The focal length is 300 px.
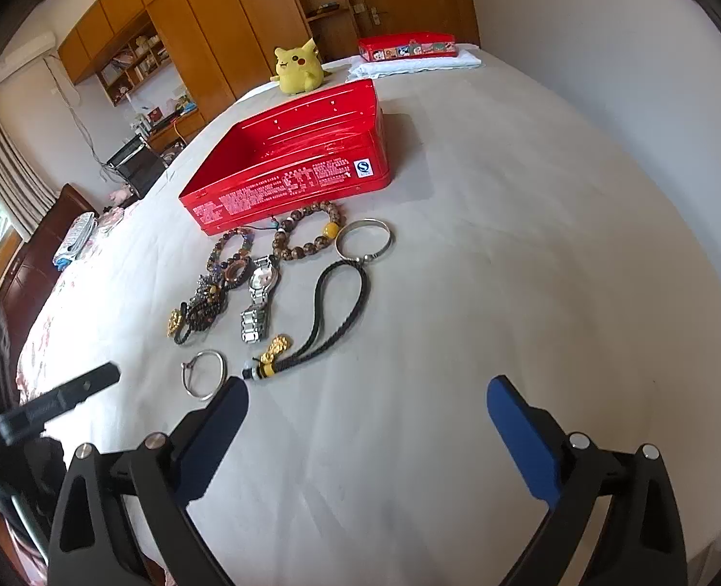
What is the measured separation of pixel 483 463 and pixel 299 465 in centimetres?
10.9

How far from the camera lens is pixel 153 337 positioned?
0.868 ft

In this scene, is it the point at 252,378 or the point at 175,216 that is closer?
the point at 252,378

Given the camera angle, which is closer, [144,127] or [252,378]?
[252,378]

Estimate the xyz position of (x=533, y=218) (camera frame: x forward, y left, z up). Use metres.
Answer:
(0.221, -0.150, 0.066)

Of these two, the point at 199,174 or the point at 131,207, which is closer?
the point at 199,174

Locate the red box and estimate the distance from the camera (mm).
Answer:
(290, 171), 275 mm

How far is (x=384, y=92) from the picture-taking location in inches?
19.64

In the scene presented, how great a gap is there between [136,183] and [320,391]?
2.78 metres

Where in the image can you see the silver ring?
(204,382)

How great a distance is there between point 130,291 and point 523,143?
0.57 meters

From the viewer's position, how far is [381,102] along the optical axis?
0.46 meters

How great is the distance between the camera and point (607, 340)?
0.15 metres

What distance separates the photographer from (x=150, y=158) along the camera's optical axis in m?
1.78

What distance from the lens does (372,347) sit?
194mm

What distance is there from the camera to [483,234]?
8.83 inches

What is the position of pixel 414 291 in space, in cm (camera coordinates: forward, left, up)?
(21.1, -3.9, 0.1)

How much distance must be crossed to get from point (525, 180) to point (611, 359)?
195mm

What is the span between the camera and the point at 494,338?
173mm
